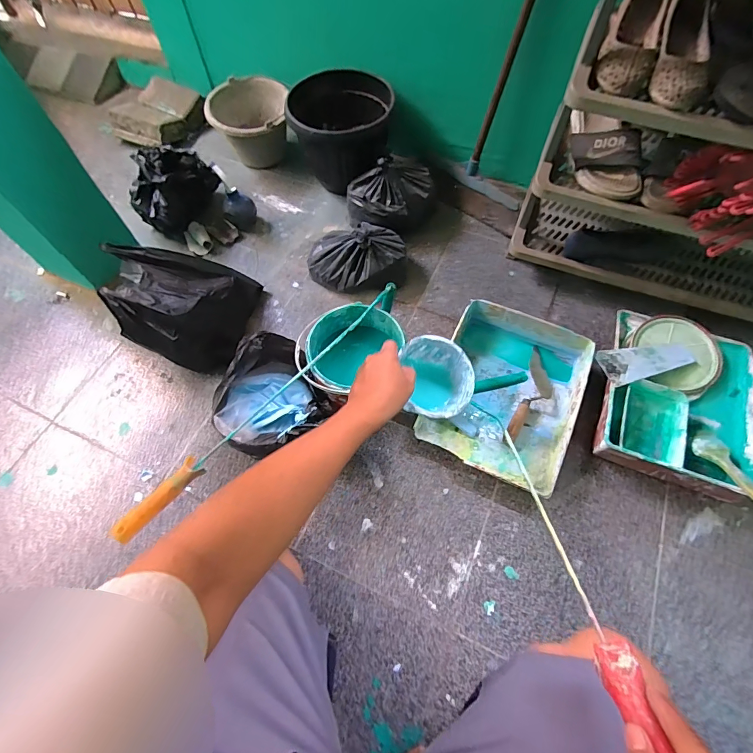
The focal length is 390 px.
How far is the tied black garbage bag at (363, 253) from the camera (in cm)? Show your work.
Edges: (307, 258), (407, 258)
True size ≈ 25.0 cm
Size in the image = 407 - 307 = 100 px
Depth = focal length * true size / size in the image = 390 * 25.0 / 100 = 97.5 cm
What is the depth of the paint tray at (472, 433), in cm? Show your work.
Edges: (540, 318), (479, 470)
True size ≈ 34.2 cm
Size in the image = sqrt((540 - 479)^2 + (470 - 318)^2) = 164 px
Depth = focal length * true size / size in the image = 390 * 34.2 / 164 = 81.3 cm
